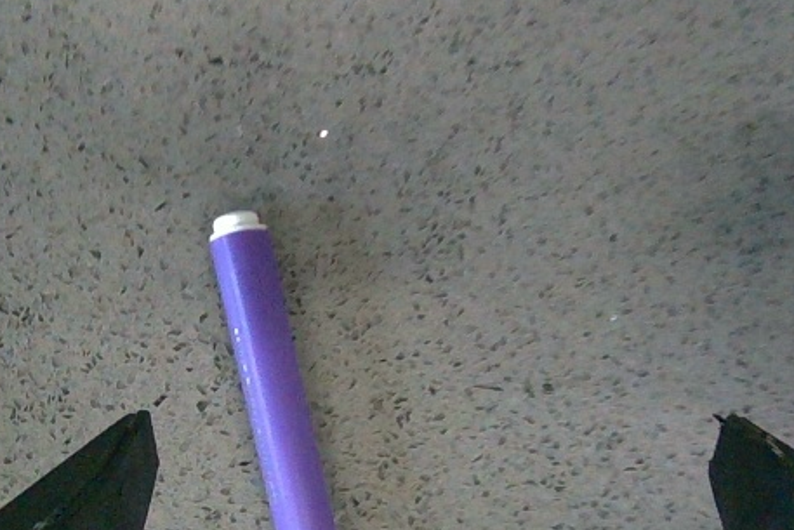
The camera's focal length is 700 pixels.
What's the spacing between the jaw tips and the purple pen at pixel column 240, row 244? Reply in plain English.
Estimated at 9.2 cm.

